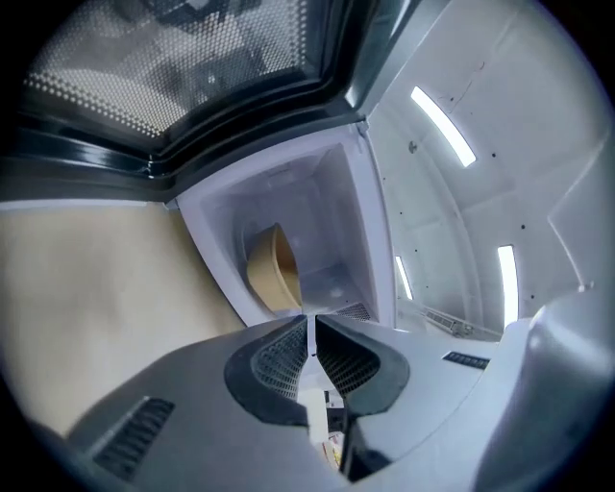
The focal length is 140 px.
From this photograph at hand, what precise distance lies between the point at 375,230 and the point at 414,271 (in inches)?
182.16

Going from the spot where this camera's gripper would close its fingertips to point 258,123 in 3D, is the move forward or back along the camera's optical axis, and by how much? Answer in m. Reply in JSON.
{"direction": "back", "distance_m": 0.025}

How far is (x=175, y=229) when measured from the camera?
146mm

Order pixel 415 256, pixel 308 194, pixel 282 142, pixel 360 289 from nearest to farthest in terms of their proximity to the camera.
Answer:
pixel 282 142, pixel 360 289, pixel 308 194, pixel 415 256

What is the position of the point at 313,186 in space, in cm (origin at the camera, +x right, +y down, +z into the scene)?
(1.3, -16.4, 39.1)

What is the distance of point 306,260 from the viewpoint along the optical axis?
1.495 ft

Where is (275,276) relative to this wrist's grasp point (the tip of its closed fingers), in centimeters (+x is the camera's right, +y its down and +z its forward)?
(-5.2, -1.3, 7.3)

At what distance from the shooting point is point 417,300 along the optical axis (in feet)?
12.134

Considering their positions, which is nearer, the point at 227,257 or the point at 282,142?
the point at 282,142

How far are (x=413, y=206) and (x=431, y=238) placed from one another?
862mm

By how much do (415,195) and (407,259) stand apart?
1.969m

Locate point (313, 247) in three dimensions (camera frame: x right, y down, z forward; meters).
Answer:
(0.015, 0.008, 0.447)

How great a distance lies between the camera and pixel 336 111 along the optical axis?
0.306 feet

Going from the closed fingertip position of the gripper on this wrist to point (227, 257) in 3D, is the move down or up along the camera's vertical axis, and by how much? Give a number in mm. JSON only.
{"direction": "up", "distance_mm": 38}

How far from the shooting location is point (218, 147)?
0.089 m

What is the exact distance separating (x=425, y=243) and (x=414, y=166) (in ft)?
5.868

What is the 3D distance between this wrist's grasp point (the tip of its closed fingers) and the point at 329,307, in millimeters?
201

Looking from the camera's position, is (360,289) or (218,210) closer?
(218,210)

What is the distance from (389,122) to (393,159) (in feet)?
2.859

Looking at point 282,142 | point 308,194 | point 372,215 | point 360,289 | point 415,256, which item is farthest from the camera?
point 415,256

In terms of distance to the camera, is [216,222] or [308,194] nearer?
[216,222]

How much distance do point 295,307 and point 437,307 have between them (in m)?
4.663

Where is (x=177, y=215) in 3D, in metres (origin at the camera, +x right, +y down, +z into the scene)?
(-0.176, -0.039, 0.153)

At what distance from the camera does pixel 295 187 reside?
389 millimetres

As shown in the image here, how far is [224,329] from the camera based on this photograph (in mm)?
172

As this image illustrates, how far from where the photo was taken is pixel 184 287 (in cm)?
13.5

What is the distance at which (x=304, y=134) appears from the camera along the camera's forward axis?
11.6 centimetres
